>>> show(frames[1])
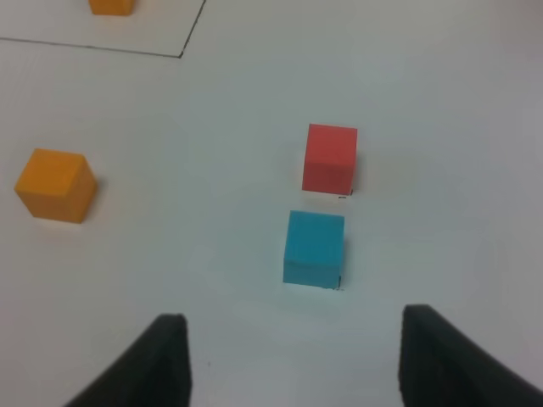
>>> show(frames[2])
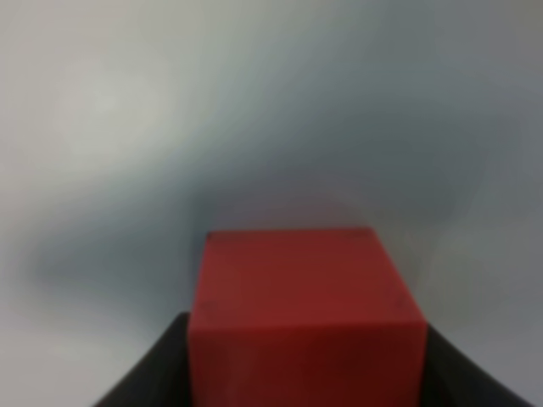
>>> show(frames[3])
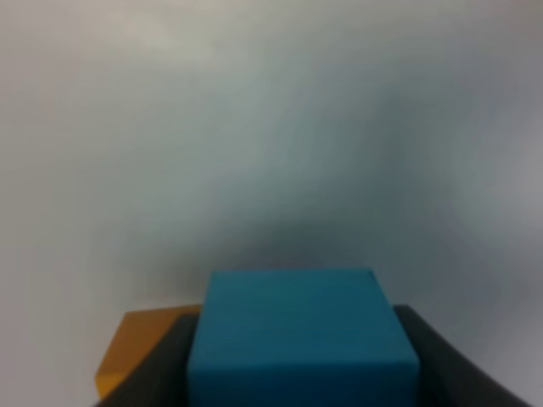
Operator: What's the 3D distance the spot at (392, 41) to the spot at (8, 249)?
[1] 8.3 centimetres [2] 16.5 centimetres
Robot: [2]
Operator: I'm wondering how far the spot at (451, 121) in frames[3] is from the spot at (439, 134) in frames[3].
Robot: 0.6 centimetres
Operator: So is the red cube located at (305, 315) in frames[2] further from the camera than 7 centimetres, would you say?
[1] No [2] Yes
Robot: [2]
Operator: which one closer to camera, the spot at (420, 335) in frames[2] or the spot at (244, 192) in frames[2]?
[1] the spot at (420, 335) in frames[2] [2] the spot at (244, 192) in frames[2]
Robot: [1]
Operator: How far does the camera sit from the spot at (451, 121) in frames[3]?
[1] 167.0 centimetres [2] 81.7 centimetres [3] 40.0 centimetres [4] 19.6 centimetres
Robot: [4]
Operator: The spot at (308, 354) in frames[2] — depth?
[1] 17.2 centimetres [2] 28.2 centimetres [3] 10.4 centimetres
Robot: [3]
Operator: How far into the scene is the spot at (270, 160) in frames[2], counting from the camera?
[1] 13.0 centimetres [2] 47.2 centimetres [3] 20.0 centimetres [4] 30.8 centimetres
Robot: [1]
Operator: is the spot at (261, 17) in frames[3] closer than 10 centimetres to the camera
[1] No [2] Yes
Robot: [1]
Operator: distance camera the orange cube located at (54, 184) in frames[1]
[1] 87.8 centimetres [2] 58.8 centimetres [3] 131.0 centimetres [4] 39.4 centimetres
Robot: [4]
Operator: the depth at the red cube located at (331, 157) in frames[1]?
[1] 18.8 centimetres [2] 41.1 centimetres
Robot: [2]
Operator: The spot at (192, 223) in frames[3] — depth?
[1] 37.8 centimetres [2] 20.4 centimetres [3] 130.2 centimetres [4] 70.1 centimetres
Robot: [2]
